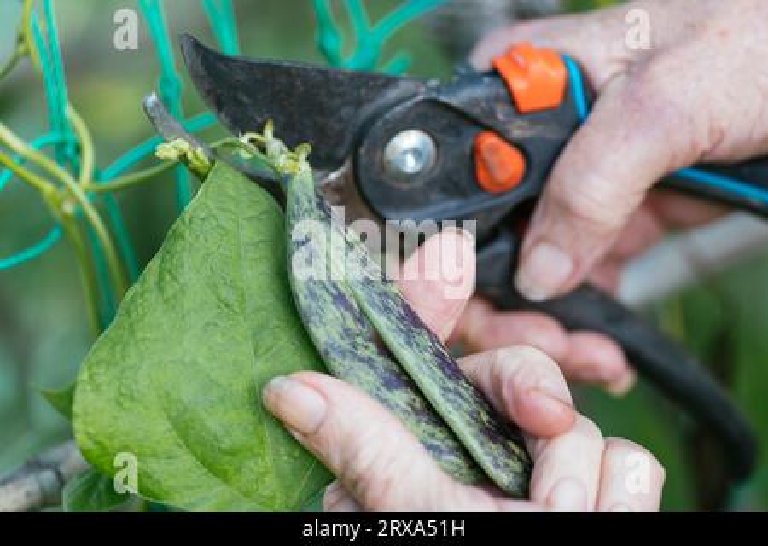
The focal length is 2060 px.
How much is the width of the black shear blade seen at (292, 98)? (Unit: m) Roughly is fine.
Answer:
0.02 meters.
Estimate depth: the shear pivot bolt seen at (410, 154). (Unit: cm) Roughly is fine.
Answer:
62 centimeters.
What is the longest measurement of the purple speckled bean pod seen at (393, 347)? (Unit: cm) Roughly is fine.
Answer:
9 centimeters.
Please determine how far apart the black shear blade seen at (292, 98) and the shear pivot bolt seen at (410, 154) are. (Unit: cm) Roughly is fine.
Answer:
5 centimeters.
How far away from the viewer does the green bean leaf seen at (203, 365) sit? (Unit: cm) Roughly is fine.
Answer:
50 centimeters.
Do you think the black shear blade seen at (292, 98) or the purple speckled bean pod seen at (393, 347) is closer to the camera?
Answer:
The purple speckled bean pod.
